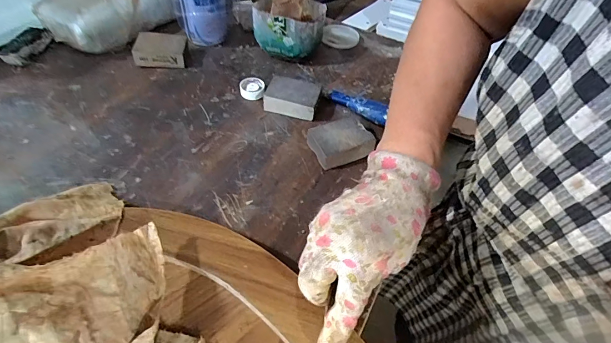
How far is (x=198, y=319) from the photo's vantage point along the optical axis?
11.21 inches

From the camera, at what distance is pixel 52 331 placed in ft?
0.682

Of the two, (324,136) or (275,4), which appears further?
(275,4)

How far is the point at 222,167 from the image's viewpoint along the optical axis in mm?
409

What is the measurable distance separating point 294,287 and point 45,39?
0.517 m

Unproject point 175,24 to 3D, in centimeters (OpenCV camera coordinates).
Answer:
(-21.6, -24.4, 58.8)

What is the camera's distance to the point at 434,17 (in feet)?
1.094

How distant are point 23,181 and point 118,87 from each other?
169 millimetres

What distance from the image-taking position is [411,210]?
258mm

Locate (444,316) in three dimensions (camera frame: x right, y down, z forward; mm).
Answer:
(211, 220, 538)

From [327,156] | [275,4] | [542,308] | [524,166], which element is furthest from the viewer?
[275,4]

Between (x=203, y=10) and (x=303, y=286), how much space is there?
0.433 meters

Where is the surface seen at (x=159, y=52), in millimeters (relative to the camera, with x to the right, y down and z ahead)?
(-209, -170, 504)

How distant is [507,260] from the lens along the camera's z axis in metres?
0.295

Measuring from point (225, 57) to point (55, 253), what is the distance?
1.193 feet

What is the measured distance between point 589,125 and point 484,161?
0.260ft

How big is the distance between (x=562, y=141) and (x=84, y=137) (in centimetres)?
46.3

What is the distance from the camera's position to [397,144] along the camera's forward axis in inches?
11.80

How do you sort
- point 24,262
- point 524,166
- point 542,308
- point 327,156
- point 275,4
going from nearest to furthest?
point 524,166 < point 24,262 < point 542,308 < point 327,156 < point 275,4

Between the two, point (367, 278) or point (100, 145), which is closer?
point (367, 278)

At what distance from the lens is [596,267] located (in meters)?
0.204

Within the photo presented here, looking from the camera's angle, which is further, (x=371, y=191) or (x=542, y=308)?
(x=542, y=308)

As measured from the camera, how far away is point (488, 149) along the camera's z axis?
10.13 inches
